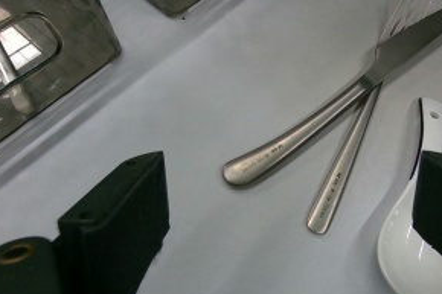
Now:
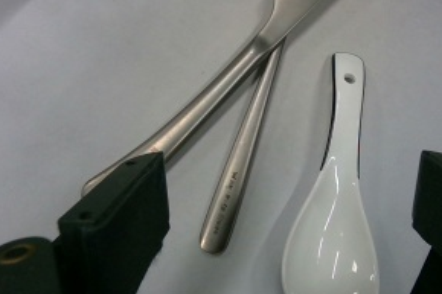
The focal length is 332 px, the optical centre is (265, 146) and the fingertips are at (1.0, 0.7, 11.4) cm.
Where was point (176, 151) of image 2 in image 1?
[294, 151]
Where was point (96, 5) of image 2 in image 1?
[243, 44]
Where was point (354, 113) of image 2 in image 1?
[438, 142]
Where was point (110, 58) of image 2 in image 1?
[250, 80]
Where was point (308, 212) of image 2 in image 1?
[398, 212]
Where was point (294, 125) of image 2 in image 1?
[387, 146]
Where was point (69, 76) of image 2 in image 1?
[219, 89]
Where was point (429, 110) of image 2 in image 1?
out of view
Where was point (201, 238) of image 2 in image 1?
[309, 219]
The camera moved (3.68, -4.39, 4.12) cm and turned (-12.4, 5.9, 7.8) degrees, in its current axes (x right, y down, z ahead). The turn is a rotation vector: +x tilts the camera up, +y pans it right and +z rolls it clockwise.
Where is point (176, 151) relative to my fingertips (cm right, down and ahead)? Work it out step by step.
Match in image 1: (294, 151)
Lens distortion: small
With the camera's turn undone = (294, 151) rotated by (12.4, -5.9, -7.8) degrees = (255, 77)
Shift in x = 255 − 176 = 79 px
Pixels from centre = 255 − 265 = -10 px
Depth = (focal length × move right − pixels from centre × move ahead) / shift = (332 × 3.68 − (-10) × 4.12) / 79 = (1221.76 − (-41.2)) / 79 = 1262.96 / 79 = 16.0 cm
Right of the camera = (x − centre x) × depth / focal length = (176 − 265) × 16.0 / 332 = -4.3 cm
Down from the camera = (y − centre y) × depth / focal length = (151 − 146) × 16.0 / 332 = 0.2 cm
From the fingertips = (right, down, depth) − fingertips = (-4.3, 0.2, 16.0) − (1.0, 0.7, 11.4) = (-5.3, -0.5, 4.6) cm
Between the fingers? no
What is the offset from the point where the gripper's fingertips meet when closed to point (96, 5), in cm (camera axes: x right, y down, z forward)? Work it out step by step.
Match in image 1: (243, 44)
Lens distortion: small
With the camera's turn undone = (243, 44) rotated by (12.4, -5.9, -7.8) degrees = (184, -37)
Shift in x = 184 − 96 = 88 px
Pixels from centre = 184 − 265 = -81 px
Depth = (focal length × move right − pixels from centre × move ahead) / shift = (332 × 3.68 − (-81) × 4.12) / 88 = (1221.76 − (-333.72)) / 88 = 1555.48 / 88 = 17.7 cm
Right of the camera = (x − centre x) × depth / focal length = (96 − 265) × 17.7 / 332 = -9.0 cm
Down from the camera = (y − centre y) × depth / focal length = (5 − 146) × 17.7 / 332 = -7.5 cm
From the fingertips = (right, down, depth) − fingertips = (-9.0, -7.5, 17.7) − (1.0, 0.7, 11.4) = (-10.0, -8.2, 6.3) cm
Between the fingers? no
